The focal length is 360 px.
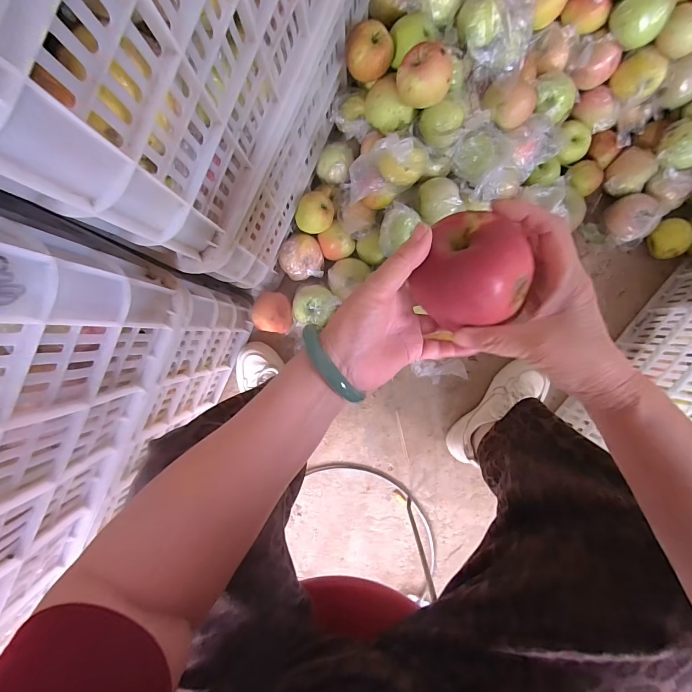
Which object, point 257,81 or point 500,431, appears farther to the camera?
point 500,431

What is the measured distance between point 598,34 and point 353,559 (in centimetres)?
100.5

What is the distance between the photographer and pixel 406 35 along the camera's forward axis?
506 mm

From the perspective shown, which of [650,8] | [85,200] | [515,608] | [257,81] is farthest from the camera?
[650,8]

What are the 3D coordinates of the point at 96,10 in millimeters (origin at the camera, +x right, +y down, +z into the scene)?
(-134, -180, 194)

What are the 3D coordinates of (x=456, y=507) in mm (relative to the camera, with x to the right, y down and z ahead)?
(219, 322, 719)

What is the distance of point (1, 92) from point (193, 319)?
0.364m

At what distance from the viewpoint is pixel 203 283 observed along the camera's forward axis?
0.692 metres

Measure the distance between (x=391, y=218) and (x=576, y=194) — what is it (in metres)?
0.342

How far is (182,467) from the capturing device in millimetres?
247

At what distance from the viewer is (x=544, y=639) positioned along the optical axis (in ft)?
0.974

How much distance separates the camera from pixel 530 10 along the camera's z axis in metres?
0.470

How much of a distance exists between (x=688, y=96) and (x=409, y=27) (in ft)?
1.517

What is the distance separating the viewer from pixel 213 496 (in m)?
0.246

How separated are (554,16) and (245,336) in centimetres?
72.9

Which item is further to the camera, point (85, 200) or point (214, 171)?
point (214, 171)

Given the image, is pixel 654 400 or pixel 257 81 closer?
pixel 654 400

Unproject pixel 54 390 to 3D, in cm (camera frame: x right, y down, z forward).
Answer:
(-23.8, 3.6, 29.6)

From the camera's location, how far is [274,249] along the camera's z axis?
62.0cm

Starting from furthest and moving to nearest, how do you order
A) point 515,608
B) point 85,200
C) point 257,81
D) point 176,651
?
point 257,81
point 515,608
point 85,200
point 176,651

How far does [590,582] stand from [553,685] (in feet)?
0.275

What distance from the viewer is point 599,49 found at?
0.562 meters

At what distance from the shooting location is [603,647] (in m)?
0.272
